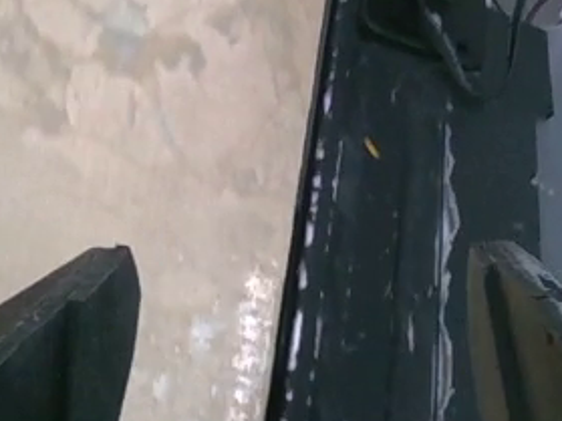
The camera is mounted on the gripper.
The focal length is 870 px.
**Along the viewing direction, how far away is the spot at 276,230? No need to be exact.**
36 cm

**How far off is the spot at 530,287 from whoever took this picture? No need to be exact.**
11 cm

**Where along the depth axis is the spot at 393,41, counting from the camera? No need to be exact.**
42 cm

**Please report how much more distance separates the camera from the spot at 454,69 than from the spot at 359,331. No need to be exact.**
7 cm

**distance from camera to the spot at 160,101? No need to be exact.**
36 cm

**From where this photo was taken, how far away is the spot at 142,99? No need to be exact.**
36 cm

